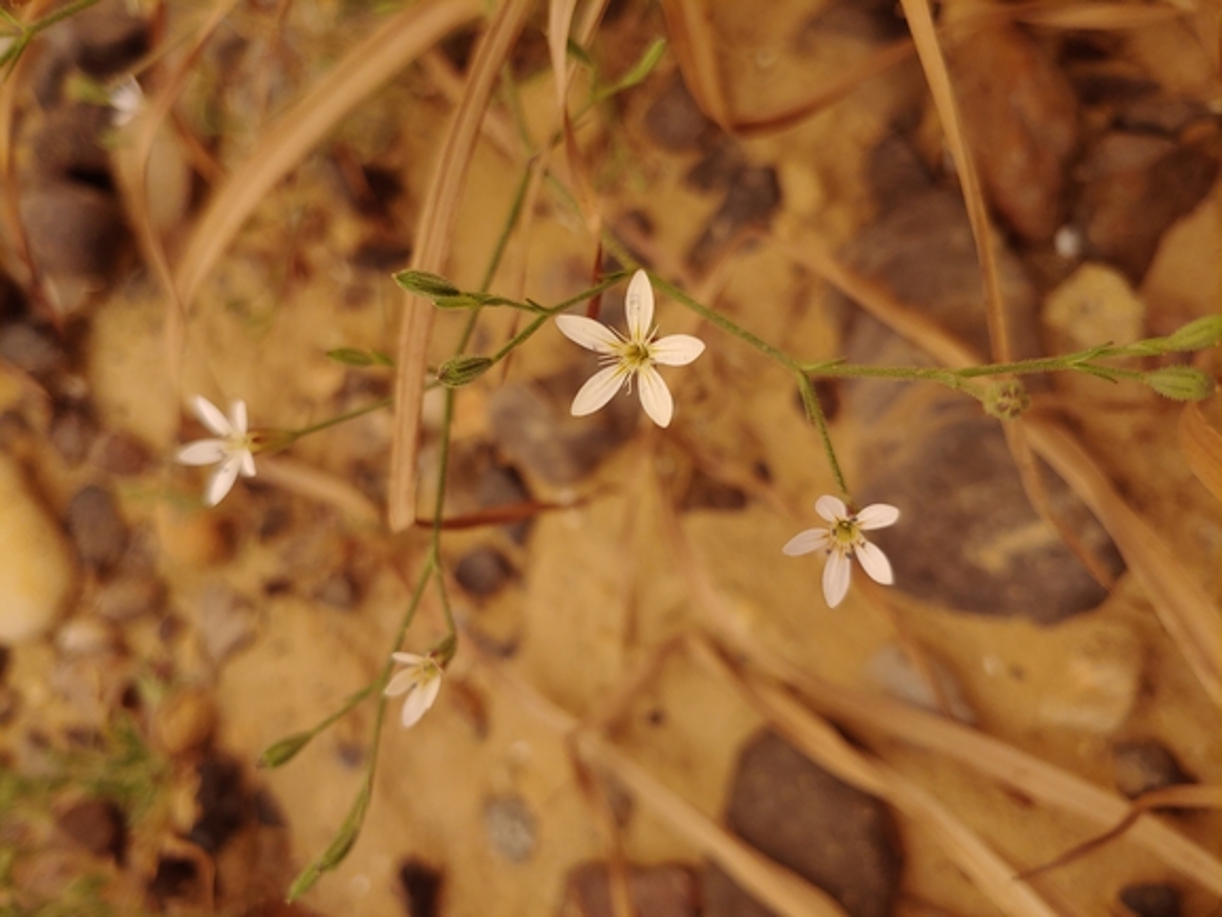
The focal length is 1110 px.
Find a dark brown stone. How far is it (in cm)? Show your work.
Pixel: (1017, 126)
Edge pixels: (994, 28), (1045, 240)
Apparent size = √((1045 − 994)² + (240 − 28)²) = 218 px
Physical size ≈ 2.2 cm
Distance from the camera = focal length × physical size / apparent size = 1110 × 2.2 / 218 = 11.2 cm
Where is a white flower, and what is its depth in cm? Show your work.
Pixel: (630, 354)
Edge pixels: (634, 274), (657, 424)
Apparent size = √((657 − 634)² + (424 − 274)²) = 152 px
Physical size ≈ 1.1 cm
Distance from the camera = focal length × physical size / apparent size = 1110 × 1.1 / 152 = 8.0 cm
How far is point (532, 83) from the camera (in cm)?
12.8
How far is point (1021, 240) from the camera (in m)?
0.12
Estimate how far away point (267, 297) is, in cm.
13.5
